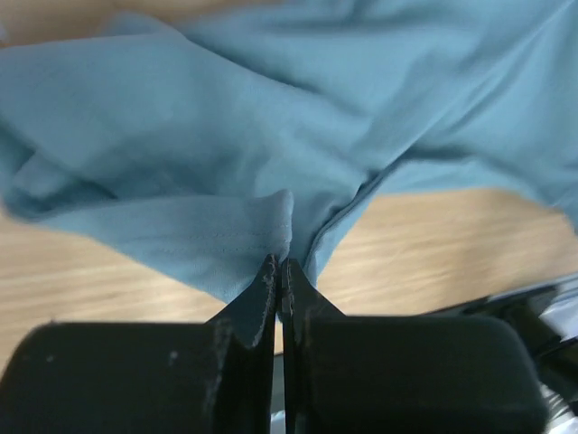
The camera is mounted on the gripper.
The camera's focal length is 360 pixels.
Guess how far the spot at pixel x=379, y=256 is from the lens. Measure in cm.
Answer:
31.6 centimetres
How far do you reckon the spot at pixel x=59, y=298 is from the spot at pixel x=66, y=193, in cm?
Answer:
7.9 centimetres
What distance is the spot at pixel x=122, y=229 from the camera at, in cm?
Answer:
17.6 centimetres
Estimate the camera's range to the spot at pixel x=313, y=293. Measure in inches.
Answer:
4.0 inches
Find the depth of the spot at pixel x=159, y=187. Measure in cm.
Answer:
19.2 centimetres
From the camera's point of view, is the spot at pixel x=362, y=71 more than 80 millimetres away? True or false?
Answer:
True
